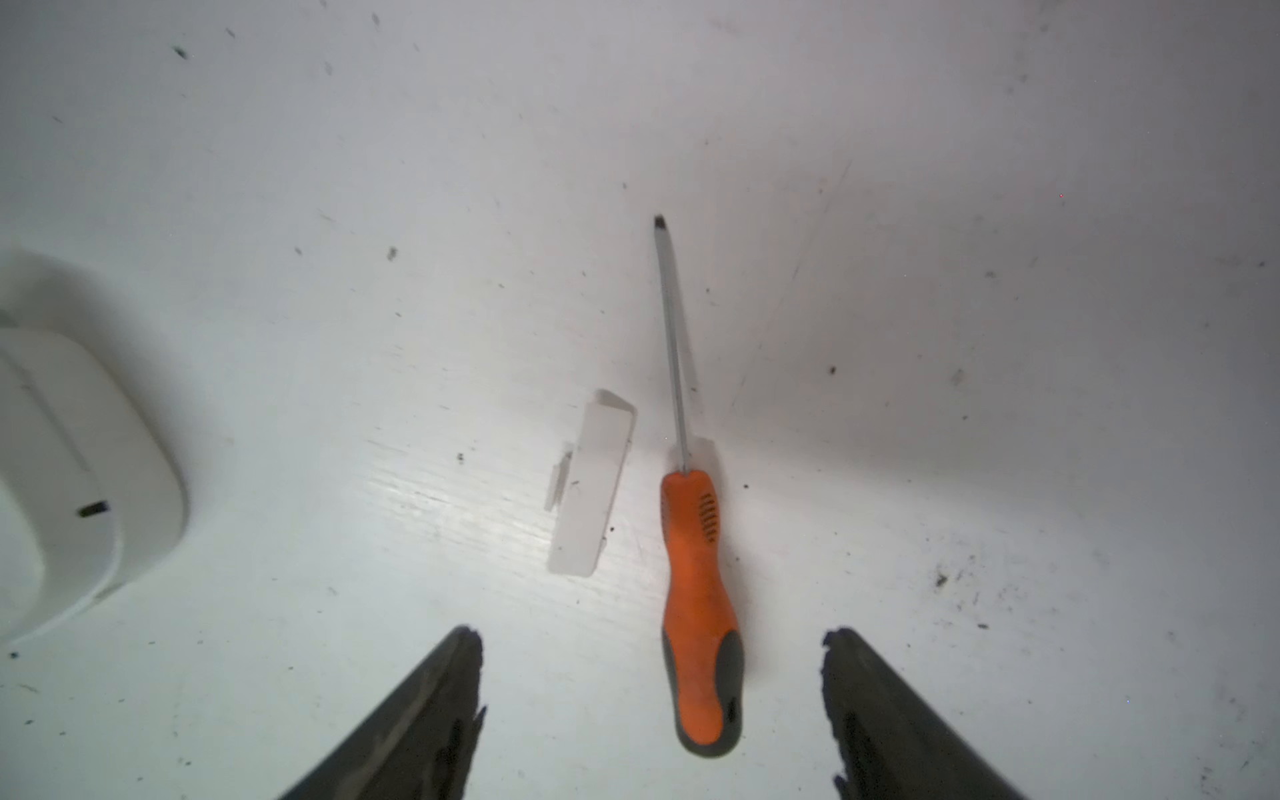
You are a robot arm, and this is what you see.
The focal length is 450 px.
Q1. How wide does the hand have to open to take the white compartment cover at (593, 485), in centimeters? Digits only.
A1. 2.3

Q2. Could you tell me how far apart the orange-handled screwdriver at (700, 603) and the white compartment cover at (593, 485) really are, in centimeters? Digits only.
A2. 4.9

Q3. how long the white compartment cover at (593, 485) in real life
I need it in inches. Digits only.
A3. 2.5

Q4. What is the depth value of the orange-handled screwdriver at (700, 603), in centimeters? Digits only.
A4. 13.6

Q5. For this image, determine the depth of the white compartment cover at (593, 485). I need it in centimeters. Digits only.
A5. 15.4

